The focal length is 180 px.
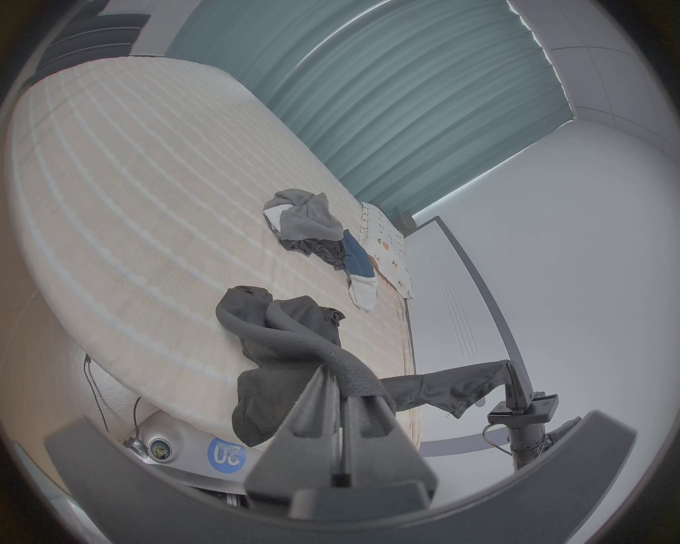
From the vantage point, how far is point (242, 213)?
443 millimetres

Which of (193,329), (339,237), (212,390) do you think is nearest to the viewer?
(212,390)

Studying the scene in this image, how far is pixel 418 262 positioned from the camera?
1.16m

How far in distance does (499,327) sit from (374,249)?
0.67m

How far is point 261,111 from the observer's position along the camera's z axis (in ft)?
2.84

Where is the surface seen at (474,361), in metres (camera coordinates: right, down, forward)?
(0.519, 0.345, 0.564)

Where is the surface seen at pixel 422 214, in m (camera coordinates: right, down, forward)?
(0.778, -0.533, 1.587)

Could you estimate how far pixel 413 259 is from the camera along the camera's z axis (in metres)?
1.22

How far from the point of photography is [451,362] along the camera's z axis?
0.63 m

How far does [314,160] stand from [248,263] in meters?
1.03

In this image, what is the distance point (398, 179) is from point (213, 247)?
1644 mm

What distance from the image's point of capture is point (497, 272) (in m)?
0.73

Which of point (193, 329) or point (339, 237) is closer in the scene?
point (193, 329)

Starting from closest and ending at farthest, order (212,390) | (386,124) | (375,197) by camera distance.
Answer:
(212,390) < (386,124) < (375,197)

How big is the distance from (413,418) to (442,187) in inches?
70.49

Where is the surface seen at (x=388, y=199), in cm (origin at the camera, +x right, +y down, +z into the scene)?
(48.4, -69.8, 169.2)

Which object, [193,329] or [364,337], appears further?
[364,337]

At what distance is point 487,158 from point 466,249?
3.609 ft

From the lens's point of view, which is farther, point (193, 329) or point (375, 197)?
point (375, 197)

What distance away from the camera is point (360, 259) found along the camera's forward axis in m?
0.66

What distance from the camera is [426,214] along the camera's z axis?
1.55m

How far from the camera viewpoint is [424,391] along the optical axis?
0.20 meters

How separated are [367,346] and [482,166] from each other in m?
1.85
